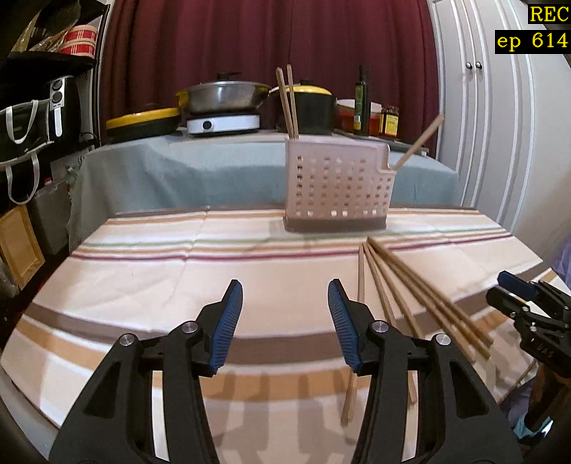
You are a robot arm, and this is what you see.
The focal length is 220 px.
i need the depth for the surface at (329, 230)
Roughly 35.7 cm.
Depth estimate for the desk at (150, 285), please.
Roughly 22.7 cm.
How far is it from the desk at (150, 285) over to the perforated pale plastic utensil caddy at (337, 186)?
Roughly 29.8 cm.
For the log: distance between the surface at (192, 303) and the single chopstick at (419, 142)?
Roughly 38.6 cm.
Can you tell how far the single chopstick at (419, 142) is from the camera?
Roughly 28.1 cm.
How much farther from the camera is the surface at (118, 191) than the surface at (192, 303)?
Roughly 29.6 cm.
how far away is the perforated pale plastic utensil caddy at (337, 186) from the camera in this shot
Roughly 32.6 cm.
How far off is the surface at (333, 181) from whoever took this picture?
Roughly 31.9 cm.
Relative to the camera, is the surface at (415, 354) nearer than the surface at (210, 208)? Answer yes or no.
Yes.
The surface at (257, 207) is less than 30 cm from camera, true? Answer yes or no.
No.
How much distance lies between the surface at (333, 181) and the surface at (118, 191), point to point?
Roughly 60.0 cm.
